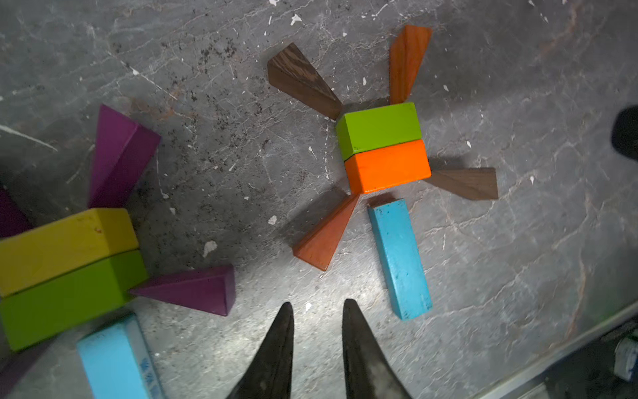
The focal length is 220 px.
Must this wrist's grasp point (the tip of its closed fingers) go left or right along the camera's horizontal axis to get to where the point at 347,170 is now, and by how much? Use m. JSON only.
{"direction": "right", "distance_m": 0.025}

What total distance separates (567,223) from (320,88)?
288 millimetres

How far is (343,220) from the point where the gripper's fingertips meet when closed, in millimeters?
76

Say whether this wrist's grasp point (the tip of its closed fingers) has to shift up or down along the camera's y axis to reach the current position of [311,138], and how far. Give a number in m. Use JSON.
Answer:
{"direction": "up", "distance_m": 0.093}

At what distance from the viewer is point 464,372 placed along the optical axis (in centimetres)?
20.2

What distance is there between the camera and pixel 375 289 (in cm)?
19.4

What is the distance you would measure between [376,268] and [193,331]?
6.00 inches

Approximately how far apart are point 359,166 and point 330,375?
0.161 m

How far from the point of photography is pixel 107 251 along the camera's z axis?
0.450ft

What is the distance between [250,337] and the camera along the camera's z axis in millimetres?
174

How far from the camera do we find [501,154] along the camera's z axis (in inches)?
8.93

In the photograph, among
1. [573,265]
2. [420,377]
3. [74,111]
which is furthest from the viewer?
[573,265]

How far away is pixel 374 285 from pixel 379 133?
121mm

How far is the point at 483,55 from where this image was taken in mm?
232

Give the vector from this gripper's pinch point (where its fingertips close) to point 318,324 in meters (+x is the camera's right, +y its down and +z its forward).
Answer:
(-0.001, 0.053, 0.088)

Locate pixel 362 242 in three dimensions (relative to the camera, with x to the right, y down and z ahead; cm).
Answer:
(3.8, 4.3, 19.6)

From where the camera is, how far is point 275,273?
0.593 feet

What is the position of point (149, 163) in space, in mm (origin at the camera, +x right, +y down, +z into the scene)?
(-130, -19, 171)

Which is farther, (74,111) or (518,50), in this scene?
(518,50)

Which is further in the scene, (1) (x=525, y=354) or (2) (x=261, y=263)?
(1) (x=525, y=354)

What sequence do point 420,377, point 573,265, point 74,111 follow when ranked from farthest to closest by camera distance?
point 573,265 → point 420,377 → point 74,111

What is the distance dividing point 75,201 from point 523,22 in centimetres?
44.8

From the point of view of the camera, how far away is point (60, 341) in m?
0.153

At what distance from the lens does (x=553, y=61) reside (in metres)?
0.248

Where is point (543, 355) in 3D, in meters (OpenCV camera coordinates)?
(0.219, 0.151, 0.217)

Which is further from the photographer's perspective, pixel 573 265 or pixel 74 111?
pixel 573 265

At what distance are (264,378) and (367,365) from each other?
2.9 centimetres
